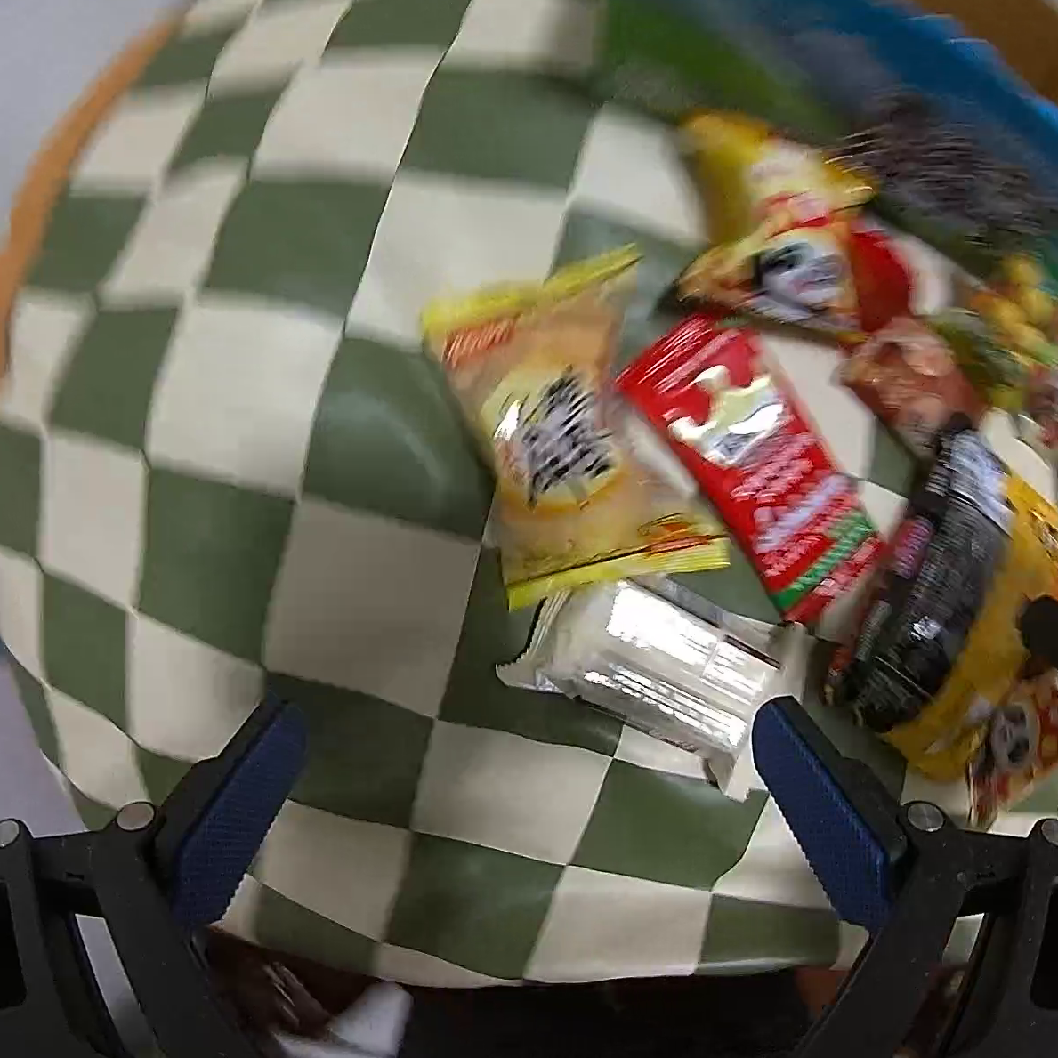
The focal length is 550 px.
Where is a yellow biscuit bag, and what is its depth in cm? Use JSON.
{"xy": [525, 356], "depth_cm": 19.3}
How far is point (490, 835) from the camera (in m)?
0.203
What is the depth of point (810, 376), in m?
0.208
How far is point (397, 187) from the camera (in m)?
0.184
